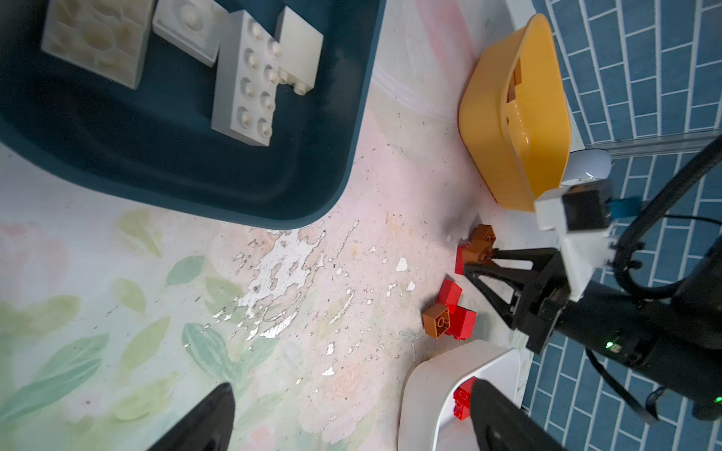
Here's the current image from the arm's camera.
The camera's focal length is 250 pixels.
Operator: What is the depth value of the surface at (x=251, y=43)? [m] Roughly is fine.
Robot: Estimated at 0.16 m.
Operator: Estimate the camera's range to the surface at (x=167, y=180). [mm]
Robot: Its depth is about 160 mm.
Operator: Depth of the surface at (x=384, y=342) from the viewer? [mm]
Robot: Around 313 mm.
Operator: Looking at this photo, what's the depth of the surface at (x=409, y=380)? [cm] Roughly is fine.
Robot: 34 cm, roughly.
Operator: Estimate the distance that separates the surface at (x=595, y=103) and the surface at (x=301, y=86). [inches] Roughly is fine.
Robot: About 29 in, straight-line.
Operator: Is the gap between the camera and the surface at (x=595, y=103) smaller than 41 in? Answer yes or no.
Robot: yes
